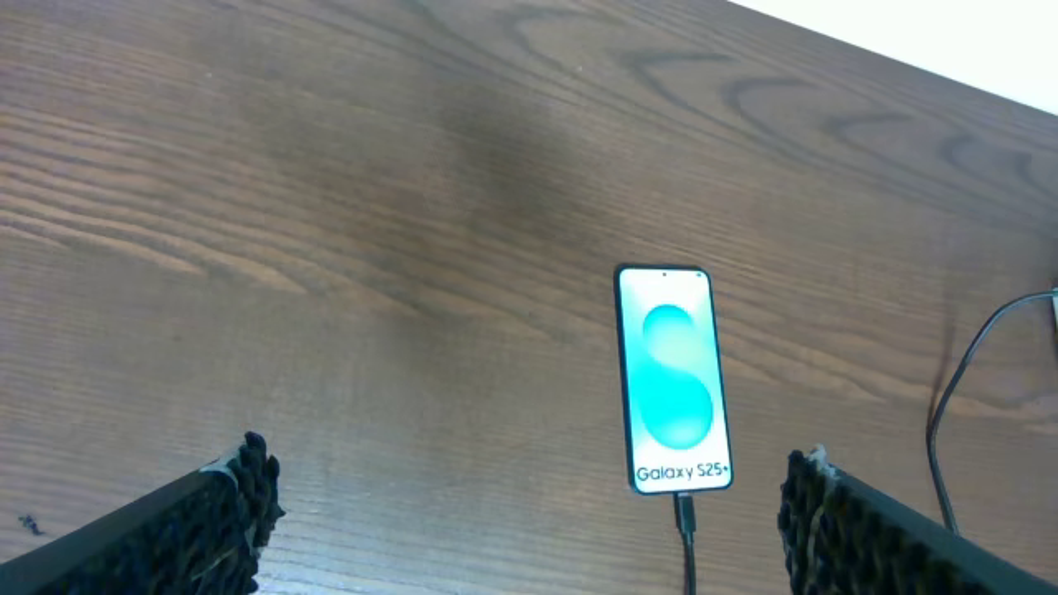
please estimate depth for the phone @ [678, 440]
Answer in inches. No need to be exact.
Depth: 14in.
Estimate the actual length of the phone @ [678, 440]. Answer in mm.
158mm.
